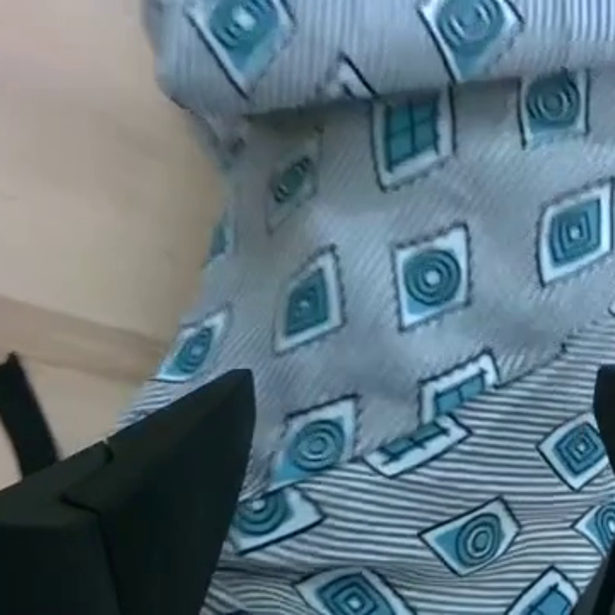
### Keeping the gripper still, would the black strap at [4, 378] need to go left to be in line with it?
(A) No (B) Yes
A

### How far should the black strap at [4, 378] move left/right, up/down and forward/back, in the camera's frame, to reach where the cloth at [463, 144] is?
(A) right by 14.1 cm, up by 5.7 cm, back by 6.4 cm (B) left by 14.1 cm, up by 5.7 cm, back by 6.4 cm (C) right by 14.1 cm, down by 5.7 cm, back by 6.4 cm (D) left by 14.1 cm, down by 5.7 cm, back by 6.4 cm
A

